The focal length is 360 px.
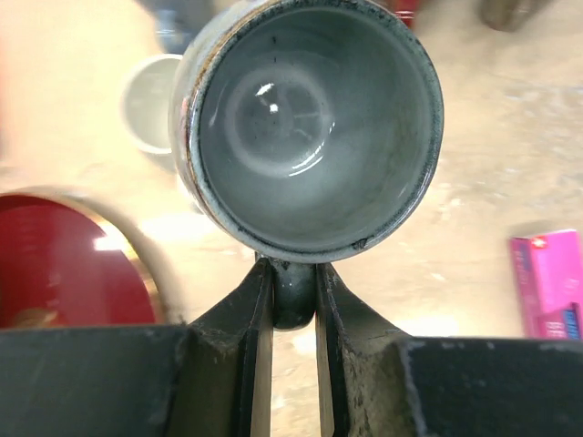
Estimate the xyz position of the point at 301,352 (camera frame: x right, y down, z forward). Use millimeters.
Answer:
(3, 121, 335)

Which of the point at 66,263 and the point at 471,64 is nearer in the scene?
the point at 471,64

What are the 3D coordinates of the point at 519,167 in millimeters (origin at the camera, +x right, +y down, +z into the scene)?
(201, -51, 323)

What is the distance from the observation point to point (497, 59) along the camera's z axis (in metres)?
0.329

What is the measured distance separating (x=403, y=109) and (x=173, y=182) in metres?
0.290

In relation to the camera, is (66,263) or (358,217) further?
(66,263)

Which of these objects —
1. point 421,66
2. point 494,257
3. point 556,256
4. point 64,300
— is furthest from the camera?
point 64,300

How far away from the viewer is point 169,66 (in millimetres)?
278

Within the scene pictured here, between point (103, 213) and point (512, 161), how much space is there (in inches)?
15.66

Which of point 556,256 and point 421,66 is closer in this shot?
point 421,66

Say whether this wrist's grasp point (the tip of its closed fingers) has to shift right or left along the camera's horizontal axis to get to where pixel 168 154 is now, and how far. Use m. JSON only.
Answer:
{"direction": "left", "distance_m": 0.096}

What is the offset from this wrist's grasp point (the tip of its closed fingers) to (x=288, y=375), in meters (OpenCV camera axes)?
(-0.008, 0.125, 0.186)

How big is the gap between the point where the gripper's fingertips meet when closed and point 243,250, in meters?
0.202

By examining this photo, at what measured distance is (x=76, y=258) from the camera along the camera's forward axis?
0.359 metres

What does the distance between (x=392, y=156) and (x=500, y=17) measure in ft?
0.937

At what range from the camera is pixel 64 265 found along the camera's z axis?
360 mm

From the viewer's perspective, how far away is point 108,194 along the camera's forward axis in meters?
0.362

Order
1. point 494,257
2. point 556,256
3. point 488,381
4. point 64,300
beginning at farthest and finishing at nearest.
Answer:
point 64,300, point 494,257, point 556,256, point 488,381

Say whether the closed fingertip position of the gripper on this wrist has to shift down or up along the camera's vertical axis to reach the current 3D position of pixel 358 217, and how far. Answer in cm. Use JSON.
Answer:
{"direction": "up", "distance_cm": 2.0}

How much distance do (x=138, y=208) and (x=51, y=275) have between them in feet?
0.376

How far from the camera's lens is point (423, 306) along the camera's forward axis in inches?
12.84

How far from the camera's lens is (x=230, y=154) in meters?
0.127

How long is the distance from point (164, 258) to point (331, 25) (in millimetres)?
302

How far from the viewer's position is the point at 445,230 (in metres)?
0.327

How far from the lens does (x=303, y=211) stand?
0.123 metres

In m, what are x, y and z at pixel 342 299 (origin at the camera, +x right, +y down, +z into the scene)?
(0.012, 0.021, 0.098)

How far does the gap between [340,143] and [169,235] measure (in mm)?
267
